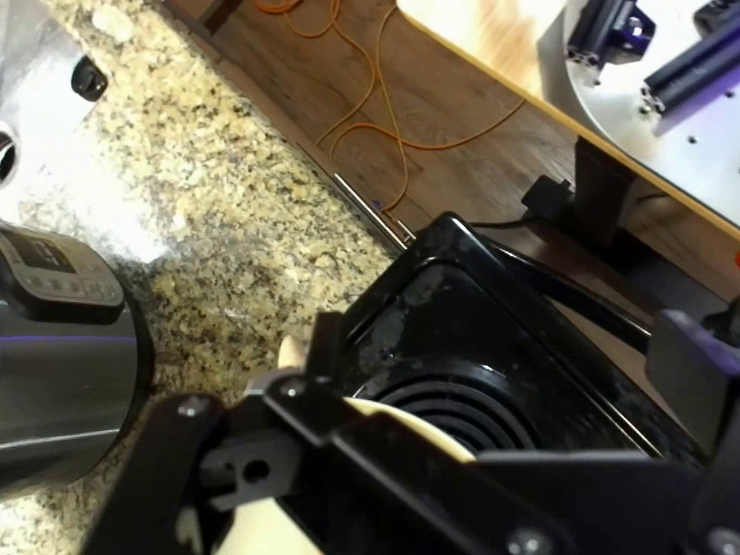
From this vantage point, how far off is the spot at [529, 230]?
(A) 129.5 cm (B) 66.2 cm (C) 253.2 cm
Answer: A
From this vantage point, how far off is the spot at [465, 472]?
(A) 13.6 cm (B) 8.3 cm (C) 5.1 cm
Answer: B
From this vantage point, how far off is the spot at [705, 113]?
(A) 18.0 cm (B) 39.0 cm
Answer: B
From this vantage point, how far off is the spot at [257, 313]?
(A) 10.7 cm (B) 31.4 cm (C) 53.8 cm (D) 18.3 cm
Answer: C
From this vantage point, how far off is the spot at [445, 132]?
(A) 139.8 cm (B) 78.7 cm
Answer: A
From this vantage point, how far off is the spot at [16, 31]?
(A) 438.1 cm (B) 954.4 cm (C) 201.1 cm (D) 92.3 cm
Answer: D
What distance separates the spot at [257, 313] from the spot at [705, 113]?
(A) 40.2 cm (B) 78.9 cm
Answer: A
